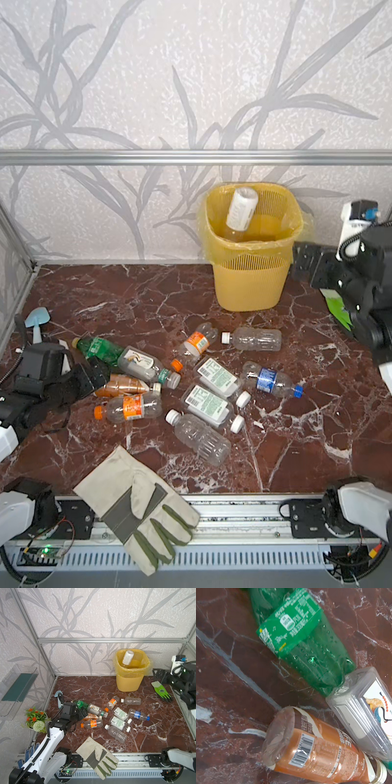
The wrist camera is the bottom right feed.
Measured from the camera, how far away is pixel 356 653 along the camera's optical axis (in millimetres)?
250

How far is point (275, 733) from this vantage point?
6.30 inches

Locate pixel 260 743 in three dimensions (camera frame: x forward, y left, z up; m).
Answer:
(0.192, 0.036, -0.060)

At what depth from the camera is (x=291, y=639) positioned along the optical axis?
184mm

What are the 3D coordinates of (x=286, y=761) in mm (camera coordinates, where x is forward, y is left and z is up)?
(138, 6, -59)

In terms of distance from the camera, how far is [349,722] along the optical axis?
7.35 inches

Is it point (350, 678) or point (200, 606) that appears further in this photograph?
point (200, 606)

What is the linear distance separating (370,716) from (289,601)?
5.48 inches

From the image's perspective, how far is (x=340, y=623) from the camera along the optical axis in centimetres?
24.8

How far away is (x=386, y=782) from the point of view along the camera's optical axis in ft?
0.769

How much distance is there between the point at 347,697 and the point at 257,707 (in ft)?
0.327

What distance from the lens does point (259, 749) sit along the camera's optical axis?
19.1 cm

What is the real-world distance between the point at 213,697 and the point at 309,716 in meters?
0.099

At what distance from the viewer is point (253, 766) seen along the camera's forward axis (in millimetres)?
187

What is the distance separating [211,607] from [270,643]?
2.75 inches

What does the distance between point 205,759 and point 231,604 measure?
0.152 meters

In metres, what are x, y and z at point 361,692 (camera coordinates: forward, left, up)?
(0.169, -0.072, -0.006)

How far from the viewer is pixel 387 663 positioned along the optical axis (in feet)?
0.874

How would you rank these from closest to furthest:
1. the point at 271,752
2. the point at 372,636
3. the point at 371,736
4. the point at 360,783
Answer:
the point at 271,752 → the point at 371,736 → the point at 360,783 → the point at 372,636

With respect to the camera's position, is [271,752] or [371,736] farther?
[371,736]

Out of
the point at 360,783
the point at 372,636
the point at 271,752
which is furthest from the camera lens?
the point at 372,636

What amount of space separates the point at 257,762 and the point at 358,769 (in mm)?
111

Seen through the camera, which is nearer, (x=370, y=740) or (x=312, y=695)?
(x=370, y=740)
